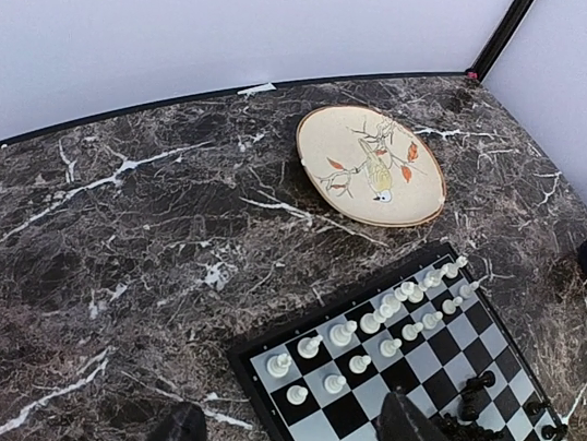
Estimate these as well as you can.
Measure the gap from the fingertips to the small square black-and-silver checkered chessboard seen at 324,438. (Unit: mm) A rough figure will do. Format: JSON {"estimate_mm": 214}
how far left or right do the fingers have to go to be in line with the round beige plate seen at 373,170
(Unit: mm) A rough figure will do. Format: JSON Count right as positive. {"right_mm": 105}
you need to point at the black pawn seen at 536,407 - up or down in your camera picture? Format: JSON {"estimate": "down"}
Where does the black pawn seen at 536,407 sit laterally compared with the fingertips (mm)? A rough figure will do. Format: JSON Count right as positive. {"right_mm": 267}
